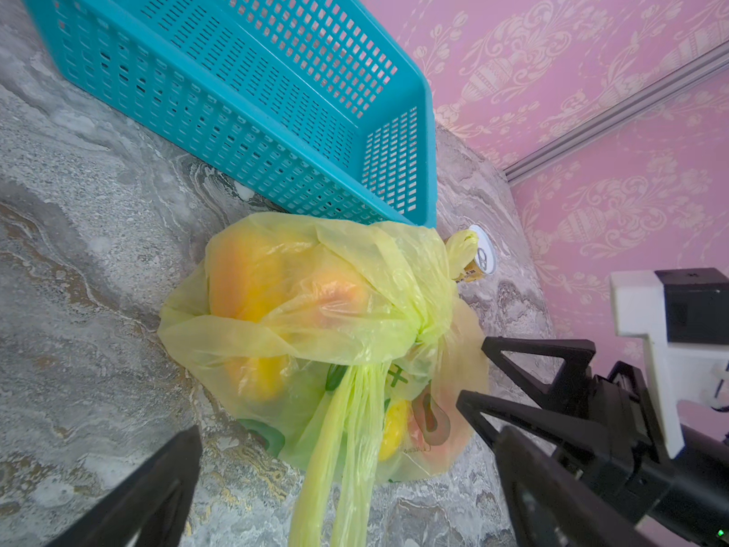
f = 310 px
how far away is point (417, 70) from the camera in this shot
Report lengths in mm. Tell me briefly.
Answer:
The z-distance from the camera to point (417, 70) is 404 mm.
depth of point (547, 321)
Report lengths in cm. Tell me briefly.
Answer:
The z-distance from the camera to point (547, 321) is 72.3 cm.
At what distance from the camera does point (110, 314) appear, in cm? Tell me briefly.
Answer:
The camera sees point (110, 314) at a depth of 19.6 cm.
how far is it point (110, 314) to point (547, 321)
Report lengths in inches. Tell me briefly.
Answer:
Measured in 3D, the distance from point (110, 314) to point (547, 321) is 31.1 in.
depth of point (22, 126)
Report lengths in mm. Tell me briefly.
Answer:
In this image, the depth of point (22, 126) is roughly 193 mm.
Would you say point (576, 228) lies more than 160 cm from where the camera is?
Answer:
no
